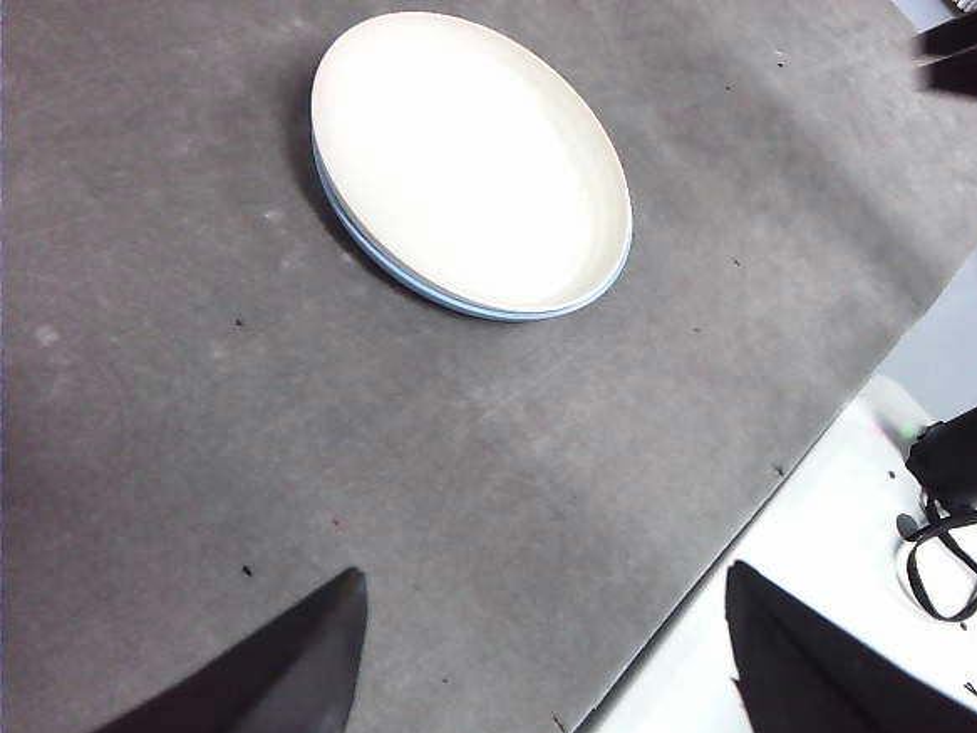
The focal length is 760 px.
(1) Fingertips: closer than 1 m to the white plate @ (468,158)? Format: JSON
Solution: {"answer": true}
